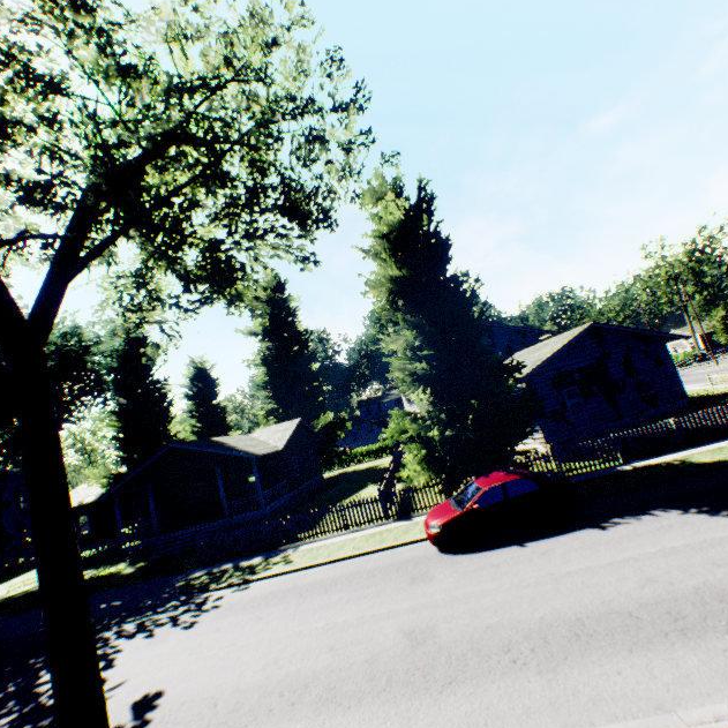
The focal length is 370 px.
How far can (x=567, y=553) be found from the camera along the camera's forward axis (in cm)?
940

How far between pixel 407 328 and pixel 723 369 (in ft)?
146

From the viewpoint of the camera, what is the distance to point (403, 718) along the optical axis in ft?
18.7

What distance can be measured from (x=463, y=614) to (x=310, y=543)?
9.83m

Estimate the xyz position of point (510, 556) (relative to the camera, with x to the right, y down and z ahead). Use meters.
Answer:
(3.99, 5.25, 10.07)

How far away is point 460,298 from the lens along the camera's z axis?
15.8 meters

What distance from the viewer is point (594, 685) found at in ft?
17.5

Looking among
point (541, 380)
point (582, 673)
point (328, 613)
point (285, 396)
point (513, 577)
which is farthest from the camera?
point (285, 396)

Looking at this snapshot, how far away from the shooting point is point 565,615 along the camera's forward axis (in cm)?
702

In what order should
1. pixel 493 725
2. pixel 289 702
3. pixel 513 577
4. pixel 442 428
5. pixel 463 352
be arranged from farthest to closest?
pixel 463 352 > pixel 442 428 > pixel 513 577 > pixel 289 702 > pixel 493 725

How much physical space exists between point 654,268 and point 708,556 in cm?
7327

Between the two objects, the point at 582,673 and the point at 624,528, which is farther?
the point at 624,528

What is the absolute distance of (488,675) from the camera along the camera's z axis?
607 cm

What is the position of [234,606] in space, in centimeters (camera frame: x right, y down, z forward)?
(-417, 782, 1192)

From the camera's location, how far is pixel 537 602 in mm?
7664

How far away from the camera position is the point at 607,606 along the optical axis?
696cm

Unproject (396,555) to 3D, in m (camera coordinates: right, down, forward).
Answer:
(1.09, 6.47, 12.49)

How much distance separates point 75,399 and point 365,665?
31.8 meters

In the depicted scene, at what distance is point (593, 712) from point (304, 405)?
38800 mm

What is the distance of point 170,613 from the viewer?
12.8 m

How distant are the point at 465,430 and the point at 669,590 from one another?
7962 millimetres

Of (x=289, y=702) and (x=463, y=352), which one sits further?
(x=463, y=352)

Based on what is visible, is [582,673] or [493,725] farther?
[582,673]
